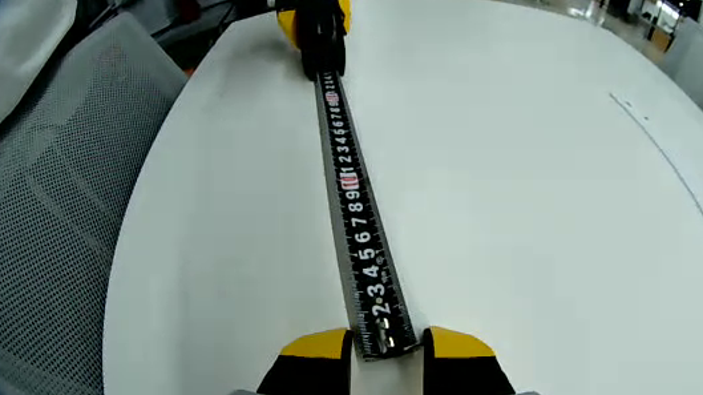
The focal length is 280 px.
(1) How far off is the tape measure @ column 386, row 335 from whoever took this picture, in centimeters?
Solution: 11.5
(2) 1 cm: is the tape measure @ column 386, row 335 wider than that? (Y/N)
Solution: Y
